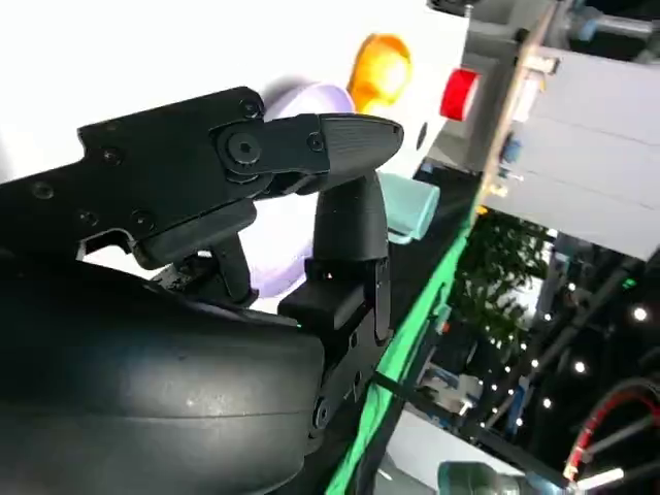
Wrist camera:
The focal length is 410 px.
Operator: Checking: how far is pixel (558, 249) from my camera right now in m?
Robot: about 4.45 meters
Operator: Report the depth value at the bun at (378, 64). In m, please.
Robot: about 0.39 meters
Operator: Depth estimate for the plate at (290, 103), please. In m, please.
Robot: about 0.28 meters
